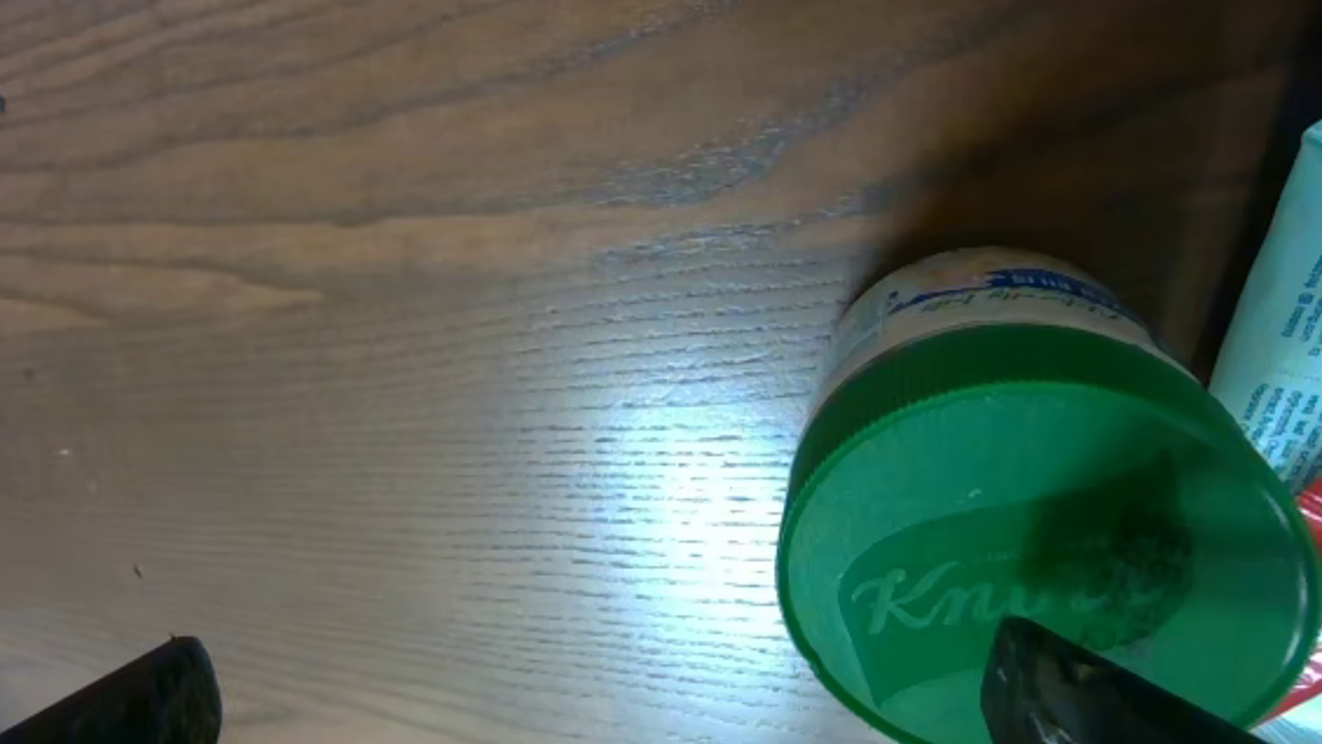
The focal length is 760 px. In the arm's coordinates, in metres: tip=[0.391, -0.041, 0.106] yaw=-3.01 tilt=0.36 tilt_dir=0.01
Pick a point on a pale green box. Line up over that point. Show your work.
Pale green box: pixel (1292, 305)
Where the gripper would land: (746, 391)
Error right in the image: about 0.098 m
Error up in the image: about 0.037 m
Image right, in the arm's axes = (cos(yaw), sin(yaw)) = (cos(-3.01), sin(-3.01)) = (-0.991, -0.131)
Image up, in the arm's axes = (-sin(yaw), cos(yaw)) = (0.131, -0.991)
Move = error right * image right + error up * image up = 0.098 * (-0.991, -0.131) + 0.037 * (0.131, -0.991) = (-0.092, -0.050) m
Target = tip + move = (0.391, -0.041) + (-0.092, -0.050) = (0.299, -0.091) m
Distance to move = sqrt((-0.092)^2 + (-0.050)^2) = 0.105 m
Lined up already (within 0.02 m)? 0.105 >= 0.02, so no
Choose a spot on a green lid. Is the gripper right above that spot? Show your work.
Green lid: pixel (1026, 550)
Where the gripper would land: (746, 391)
Error right in the image: about 0.052 m
Error up in the image: about 0.011 m (measured parallel to the ground, though from here the point appears below the landing spot)
Image right, in the arm's axes = (cos(yaw), sin(yaw)) = (cos(-3.01), sin(-3.01)) = (-0.991, -0.131)
Image up, in the arm's axes = (-sin(yaw), cos(yaw)) = (0.131, -0.991)
Move = error right * image right + error up * image up = 0.052 * (-0.991, -0.131) + 0.011 * (0.131, -0.991) = (-0.050, -0.018) m
Target = tip + move = (0.391, -0.041) + (-0.050, -0.018) = (0.341, -0.059) m
Distance to move = sqrt((-0.050)^2 + (-0.018)^2) = 0.053 m
Lined up (within 0.02 m)? 0.053 >= 0.02, so no
